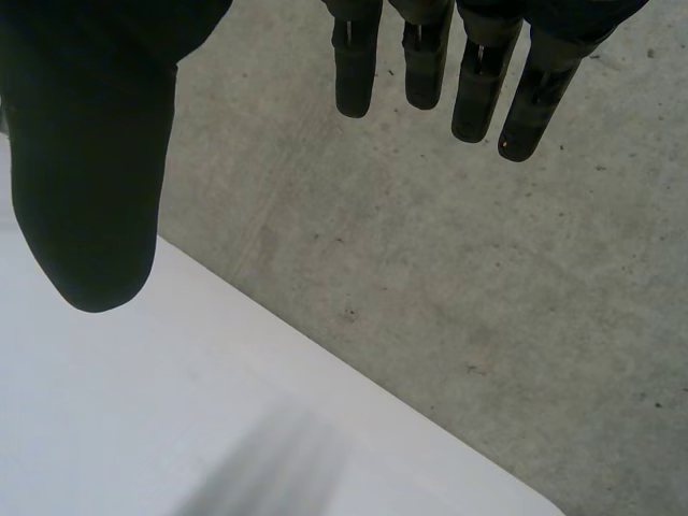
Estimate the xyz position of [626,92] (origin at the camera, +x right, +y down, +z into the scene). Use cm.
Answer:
(37.6, -21.3, 55.1)

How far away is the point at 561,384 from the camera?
0.61 metres

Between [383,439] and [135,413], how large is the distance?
0.31 m

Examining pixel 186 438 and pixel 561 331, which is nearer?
pixel 186 438

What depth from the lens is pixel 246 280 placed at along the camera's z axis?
72.6 cm

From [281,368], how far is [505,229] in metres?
0.37

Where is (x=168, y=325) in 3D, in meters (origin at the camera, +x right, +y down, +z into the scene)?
(-0.214, 0.088, 0.526)

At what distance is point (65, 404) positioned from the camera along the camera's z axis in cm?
34.8

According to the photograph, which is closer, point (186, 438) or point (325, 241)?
point (186, 438)

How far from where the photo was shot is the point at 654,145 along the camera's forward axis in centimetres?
55.0

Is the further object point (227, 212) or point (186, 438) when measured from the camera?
point (227, 212)

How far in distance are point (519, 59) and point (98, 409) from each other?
642mm

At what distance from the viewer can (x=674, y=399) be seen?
1.895ft

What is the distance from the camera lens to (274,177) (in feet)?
2.27

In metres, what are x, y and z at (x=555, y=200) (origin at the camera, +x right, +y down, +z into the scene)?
(0.300, -0.075, 0.588)

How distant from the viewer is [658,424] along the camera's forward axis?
0.59m

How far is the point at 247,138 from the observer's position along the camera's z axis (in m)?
0.70

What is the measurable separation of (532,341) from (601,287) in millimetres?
120

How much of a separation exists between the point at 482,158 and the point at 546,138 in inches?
3.48

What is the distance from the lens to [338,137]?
0.66 m

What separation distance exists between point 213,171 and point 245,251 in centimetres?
14.6
